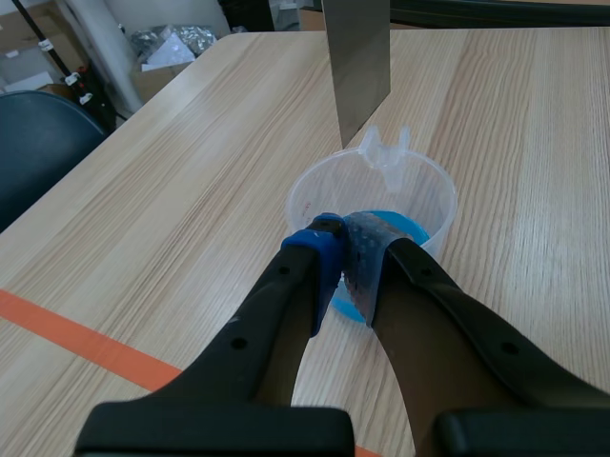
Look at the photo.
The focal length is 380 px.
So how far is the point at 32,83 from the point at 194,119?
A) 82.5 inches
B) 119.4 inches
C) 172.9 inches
A) 82.5 inches
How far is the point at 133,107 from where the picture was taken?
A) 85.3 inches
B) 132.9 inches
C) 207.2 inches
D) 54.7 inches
A) 85.3 inches
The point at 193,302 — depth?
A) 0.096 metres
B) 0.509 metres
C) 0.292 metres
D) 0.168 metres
C) 0.292 metres
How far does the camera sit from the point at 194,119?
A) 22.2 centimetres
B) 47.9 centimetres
B) 47.9 centimetres
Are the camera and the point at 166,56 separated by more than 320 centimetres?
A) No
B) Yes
A) No
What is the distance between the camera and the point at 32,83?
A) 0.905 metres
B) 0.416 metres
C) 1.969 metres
C) 1.969 metres
